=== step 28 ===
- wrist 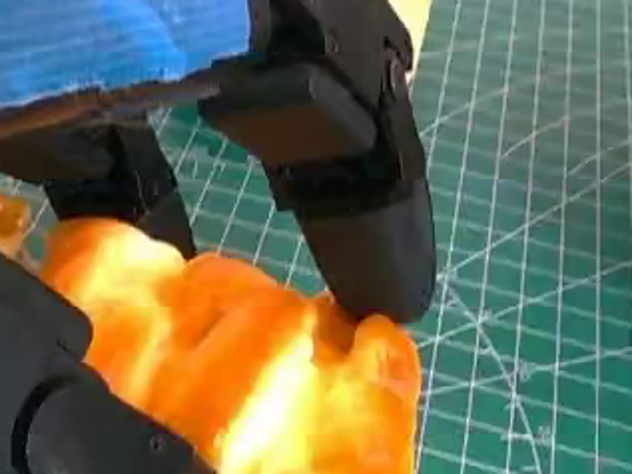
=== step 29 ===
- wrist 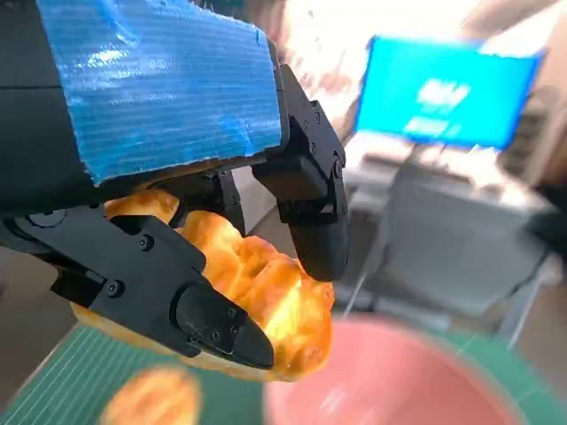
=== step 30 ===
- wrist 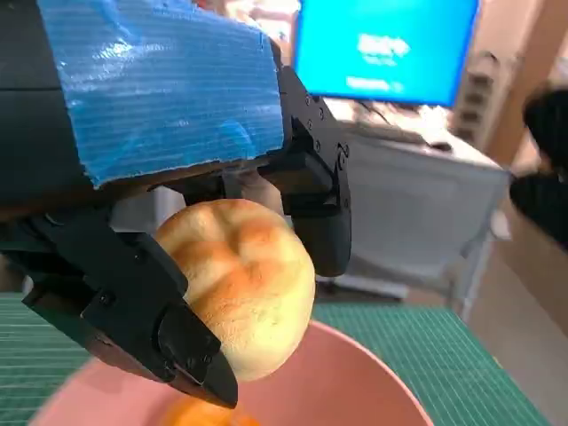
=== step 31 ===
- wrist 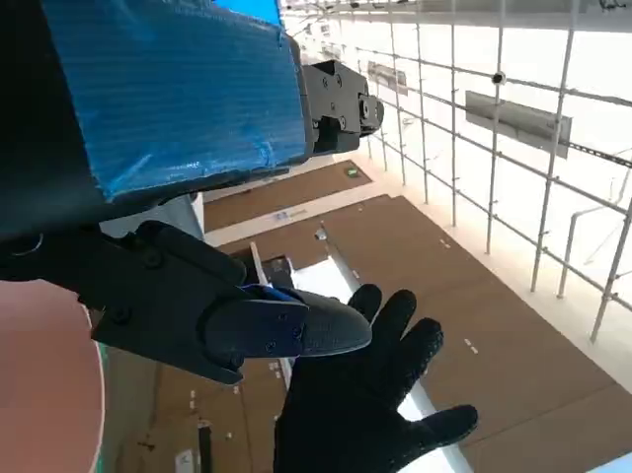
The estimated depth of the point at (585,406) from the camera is eighty-seven inches.
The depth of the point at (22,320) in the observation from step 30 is fourteen inches.
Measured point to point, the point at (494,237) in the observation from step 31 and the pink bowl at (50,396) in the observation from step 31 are one hundred fifty-four inches apart.
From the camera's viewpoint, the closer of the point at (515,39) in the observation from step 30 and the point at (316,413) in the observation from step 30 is the point at (316,413) in the observation from step 30.
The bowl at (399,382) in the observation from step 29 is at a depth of fourteen inches.
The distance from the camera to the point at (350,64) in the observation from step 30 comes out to forty-one inches.
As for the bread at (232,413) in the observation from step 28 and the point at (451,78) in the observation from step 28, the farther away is the point at (451,78) in the observation from step 28.
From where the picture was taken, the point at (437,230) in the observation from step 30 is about thirty-nine inches away.
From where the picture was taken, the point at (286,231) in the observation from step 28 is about eight inches away.
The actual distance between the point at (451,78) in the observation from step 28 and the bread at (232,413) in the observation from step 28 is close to six inches.
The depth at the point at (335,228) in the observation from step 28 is five inches.
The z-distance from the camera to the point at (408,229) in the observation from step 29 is forty-two inches.
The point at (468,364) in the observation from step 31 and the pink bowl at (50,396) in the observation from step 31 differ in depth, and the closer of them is the pink bowl at (50,396) in the observation from step 31.
